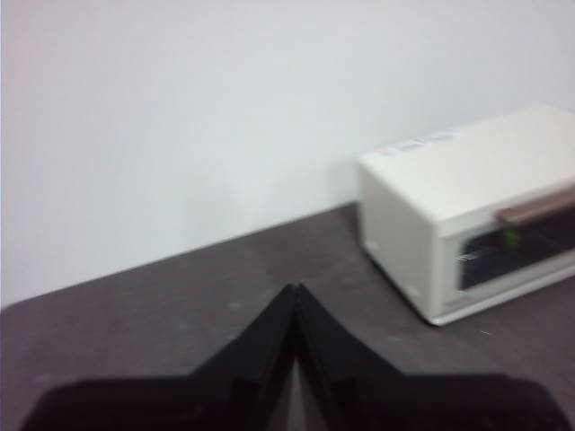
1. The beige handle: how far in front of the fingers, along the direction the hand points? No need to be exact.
Approx. 34 centimetres
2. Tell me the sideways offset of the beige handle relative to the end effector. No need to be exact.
27 centimetres to the right
